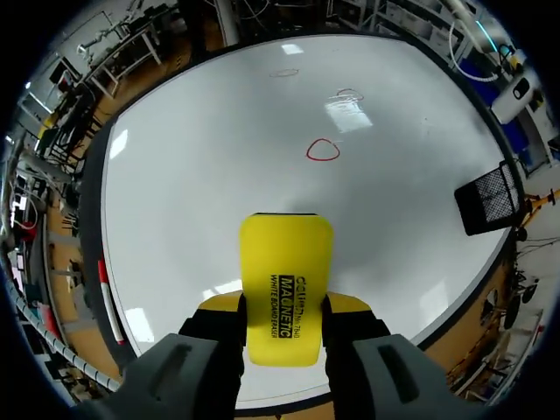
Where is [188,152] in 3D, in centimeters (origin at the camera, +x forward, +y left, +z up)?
(20.9, 12.6, 8.1)

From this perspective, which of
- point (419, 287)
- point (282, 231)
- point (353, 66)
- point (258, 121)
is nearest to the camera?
point (282, 231)

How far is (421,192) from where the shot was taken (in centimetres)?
18.2

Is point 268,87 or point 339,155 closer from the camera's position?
point 339,155

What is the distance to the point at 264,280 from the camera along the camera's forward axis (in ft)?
0.301

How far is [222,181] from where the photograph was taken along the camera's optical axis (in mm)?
197

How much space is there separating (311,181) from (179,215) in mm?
154

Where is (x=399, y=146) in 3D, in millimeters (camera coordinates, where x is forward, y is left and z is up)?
(197, -151, 89)

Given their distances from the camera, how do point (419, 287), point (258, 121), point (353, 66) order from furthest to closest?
1. point (353, 66)
2. point (258, 121)
3. point (419, 287)

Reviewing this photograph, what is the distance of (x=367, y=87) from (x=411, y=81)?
13.6cm

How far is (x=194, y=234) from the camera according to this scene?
185mm

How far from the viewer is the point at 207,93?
23.5 centimetres

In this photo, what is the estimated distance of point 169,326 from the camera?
161mm

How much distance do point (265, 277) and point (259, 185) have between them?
12.1cm

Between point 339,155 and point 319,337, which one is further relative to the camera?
point 339,155

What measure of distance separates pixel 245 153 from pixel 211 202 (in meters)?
0.068

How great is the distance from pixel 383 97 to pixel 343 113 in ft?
0.306

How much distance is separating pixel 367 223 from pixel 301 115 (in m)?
0.155

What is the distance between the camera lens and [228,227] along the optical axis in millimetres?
185

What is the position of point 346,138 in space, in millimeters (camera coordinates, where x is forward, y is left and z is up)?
(202, -75, 92)

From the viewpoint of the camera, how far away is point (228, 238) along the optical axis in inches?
7.19

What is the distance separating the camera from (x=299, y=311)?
0.300 feet

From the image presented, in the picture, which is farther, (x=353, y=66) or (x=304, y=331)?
(x=353, y=66)
